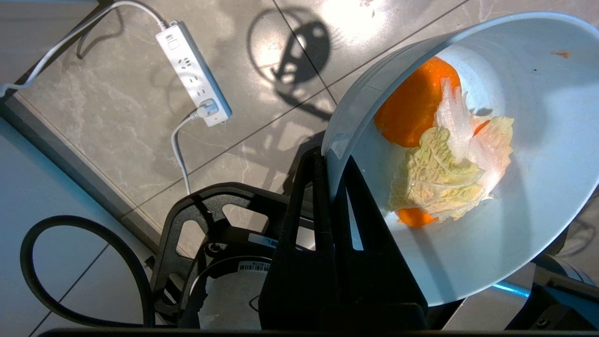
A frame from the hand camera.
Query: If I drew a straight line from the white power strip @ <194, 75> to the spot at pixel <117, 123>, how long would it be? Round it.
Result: 24cm
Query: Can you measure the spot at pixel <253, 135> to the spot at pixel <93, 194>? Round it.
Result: 47cm
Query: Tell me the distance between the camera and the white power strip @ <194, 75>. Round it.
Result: 62cm
